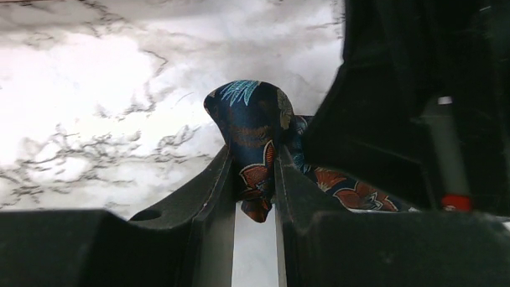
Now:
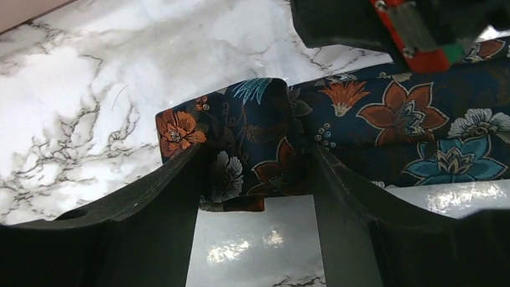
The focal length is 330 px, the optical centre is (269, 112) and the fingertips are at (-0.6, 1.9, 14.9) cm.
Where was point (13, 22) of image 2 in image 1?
out of view
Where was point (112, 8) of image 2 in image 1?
[189, 13]
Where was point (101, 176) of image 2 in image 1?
[142, 180]
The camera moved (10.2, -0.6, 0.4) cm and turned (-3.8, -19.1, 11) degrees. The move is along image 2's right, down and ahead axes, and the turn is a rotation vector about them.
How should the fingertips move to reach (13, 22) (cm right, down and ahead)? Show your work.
Match in image 1: out of view, so can't triangulate
Depth ≈ 20.5 cm
Right of the camera ≈ -16.2 cm
Down from the camera ≈ -5.7 cm
From the fingertips = (right, down, depth) - fingertips = (-16.2, -5.7, 20.5) - (-0.6, 1.9, 14.9) = (-15.6, -7.6, 5.6) cm
Between the fingers? no
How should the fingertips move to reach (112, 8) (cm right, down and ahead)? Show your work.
Match in image 1: (189, 13)
Lens distortion: small
Without the rotation = (189, 13) rotated by (3.8, 19.1, -11) degrees = (280, -1)
Disparity in x = 280 - 112 = 168 px
Pixels from centre = 280 - 269 = 11 px
Depth = (focal length * move right - pixels from centre * move ahead) / disparity = (330 * 10.2 - 11 * 0.4) / 168 = (3366 - 4.4) / 168 = 3361.6 / 168 = 20.0 cm
Right of the camera ≈ -9.7 cm
Down from the camera ≈ -6.4 cm
From the fingertips = (right, down, depth) - fingertips = (-9.7, -6.4, 20.0) - (-0.6, 1.9, 14.9) = (-9.1, -8.3, 5.1) cm
Between the fingers? no
